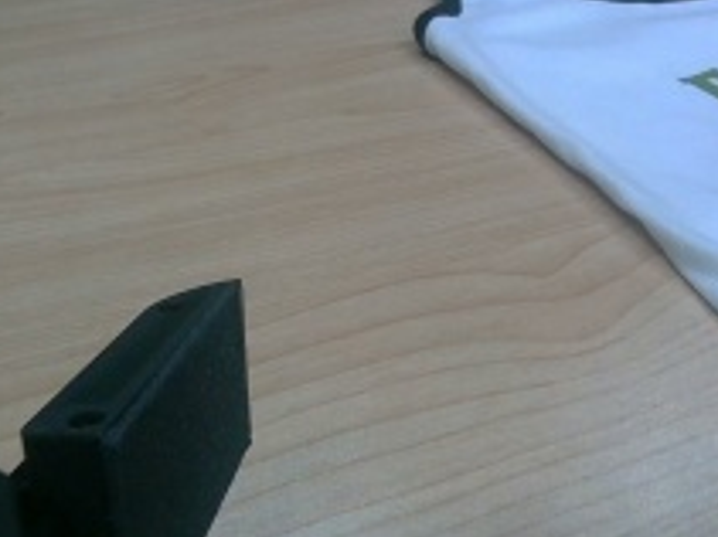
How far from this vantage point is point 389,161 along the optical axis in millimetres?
243

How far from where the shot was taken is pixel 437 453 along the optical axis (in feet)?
0.499

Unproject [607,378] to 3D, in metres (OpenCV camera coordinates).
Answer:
(0.057, 0.025, 0.164)

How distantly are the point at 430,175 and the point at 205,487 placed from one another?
0.164m

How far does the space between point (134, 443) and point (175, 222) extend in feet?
0.531

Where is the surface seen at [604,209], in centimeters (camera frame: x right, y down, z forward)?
(7.4, -1.8, 21.6)

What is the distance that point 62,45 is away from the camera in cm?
33.3

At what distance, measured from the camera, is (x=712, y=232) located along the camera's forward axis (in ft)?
0.645

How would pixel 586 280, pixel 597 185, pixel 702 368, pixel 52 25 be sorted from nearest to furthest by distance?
pixel 702 368 → pixel 586 280 → pixel 597 185 → pixel 52 25

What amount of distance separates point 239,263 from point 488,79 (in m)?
0.125

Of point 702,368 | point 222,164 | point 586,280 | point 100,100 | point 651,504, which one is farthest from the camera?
point 100,100

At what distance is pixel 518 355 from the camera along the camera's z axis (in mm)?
172

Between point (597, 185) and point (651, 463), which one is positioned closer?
point (651, 463)

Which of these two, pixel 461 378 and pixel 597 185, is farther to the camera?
pixel 597 185

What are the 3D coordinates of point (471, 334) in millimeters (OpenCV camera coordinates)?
(28, 16, 178)

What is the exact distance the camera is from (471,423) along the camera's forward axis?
157 millimetres

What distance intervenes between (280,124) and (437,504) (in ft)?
0.541

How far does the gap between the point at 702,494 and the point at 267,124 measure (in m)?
0.190

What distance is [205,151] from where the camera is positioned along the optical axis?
0.255 m

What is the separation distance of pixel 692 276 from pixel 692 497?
0.068m

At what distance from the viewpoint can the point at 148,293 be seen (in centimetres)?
19.9

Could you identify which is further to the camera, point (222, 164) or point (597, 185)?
point (222, 164)

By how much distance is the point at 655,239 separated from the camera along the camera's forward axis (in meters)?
0.202
